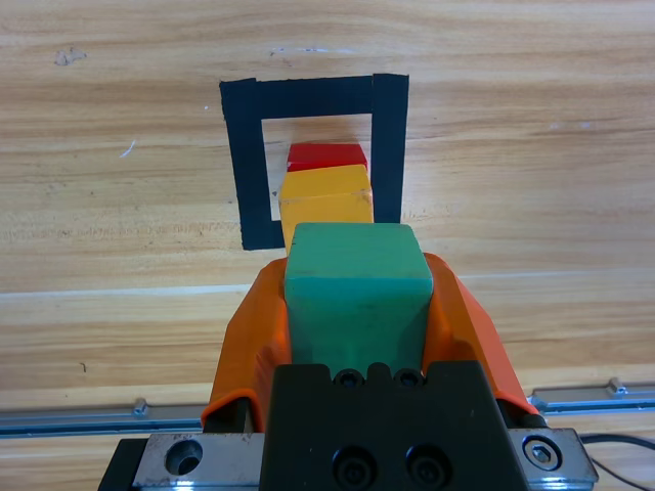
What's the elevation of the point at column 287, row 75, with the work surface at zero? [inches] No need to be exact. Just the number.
0
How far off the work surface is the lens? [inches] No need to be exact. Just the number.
9
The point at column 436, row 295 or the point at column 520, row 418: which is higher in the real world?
point at column 520, row 418
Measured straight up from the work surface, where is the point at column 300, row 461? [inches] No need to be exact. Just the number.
8
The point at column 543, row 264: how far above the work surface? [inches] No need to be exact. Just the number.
0
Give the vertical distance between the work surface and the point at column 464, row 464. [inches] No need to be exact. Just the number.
8
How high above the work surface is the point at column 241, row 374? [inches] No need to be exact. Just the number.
7
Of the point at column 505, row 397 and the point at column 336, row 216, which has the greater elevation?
point at column 505, row 397
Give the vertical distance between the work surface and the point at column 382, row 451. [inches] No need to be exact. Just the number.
8
